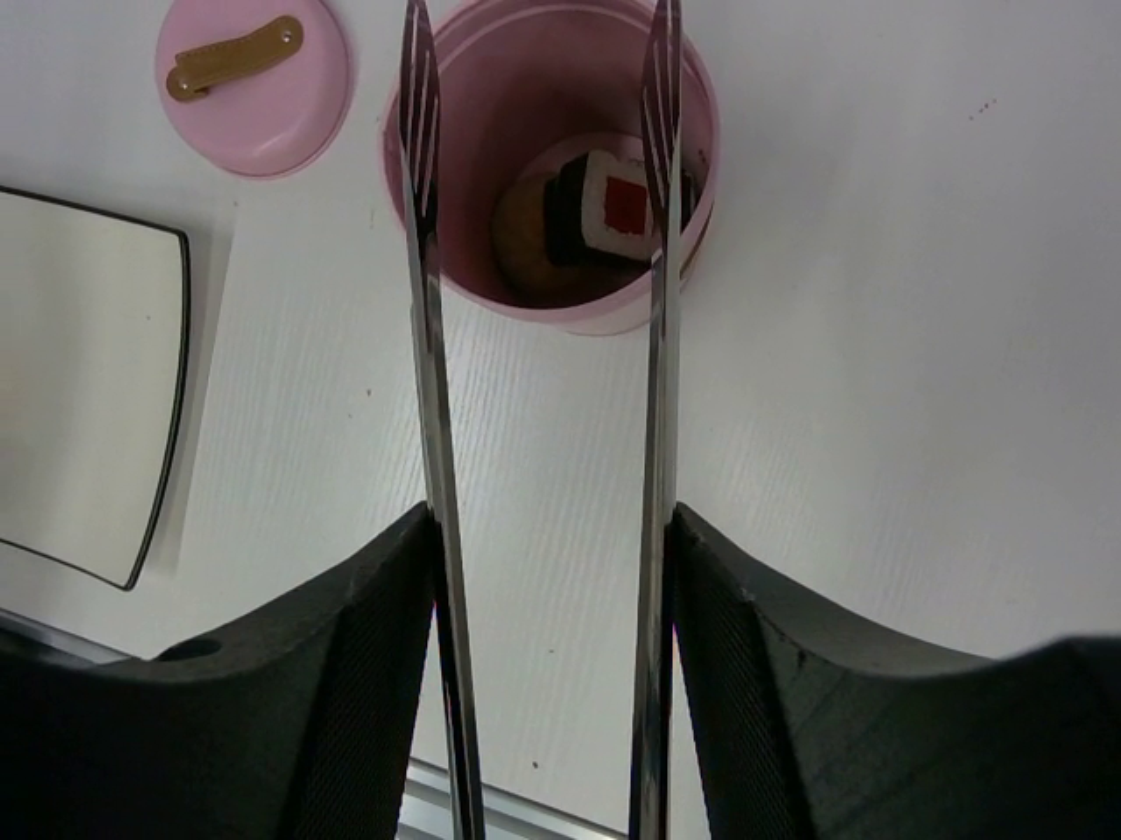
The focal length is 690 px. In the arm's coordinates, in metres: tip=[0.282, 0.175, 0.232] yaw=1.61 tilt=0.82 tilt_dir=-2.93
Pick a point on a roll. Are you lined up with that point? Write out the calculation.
Roll: at (613, 200)
Spot straight below the gripper: (628, 435)
Gap right in the picture ≈ 0.002 m
Gap up in the picture ≈ 0.102 m
Picture right, in the arm's axes = (cos(yaw), sin(yaw)) = (cos(1.61), sin(1.61)) = (-0.039, 0.999)
Picture up, in the arm's axes = (-sin(yaw), cos(yaw)) = (-0.999, -0.039)
Move = gap right × picture right + gap up × picture up = 0.002 × (-0.039, 0.999) + 0.102 × (-0.999, -0.039) = (-0.102, -0.002) m
Goal = tip + move = (0.282, 0.175) + (-0.102, -0.002) = (0.180, 0.173) m
Length of the move = √((-0.102)² + (-0.002)²) = 0.102 m
Lined up (within 0.02 m)? 0.102 ≥ 0.02, so no
